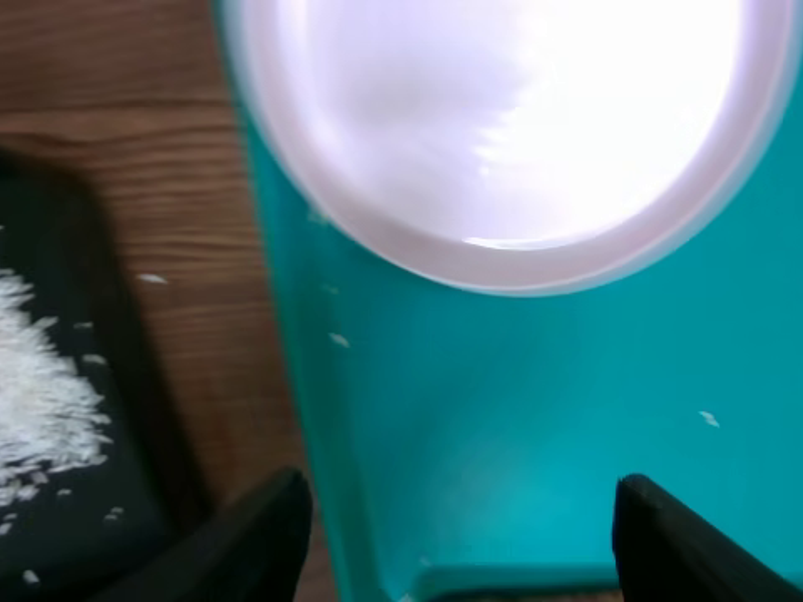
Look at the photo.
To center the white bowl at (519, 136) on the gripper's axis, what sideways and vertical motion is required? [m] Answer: It's 0.021 m right and 0.039 m up.
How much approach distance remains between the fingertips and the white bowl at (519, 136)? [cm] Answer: 13.7 cm forward.
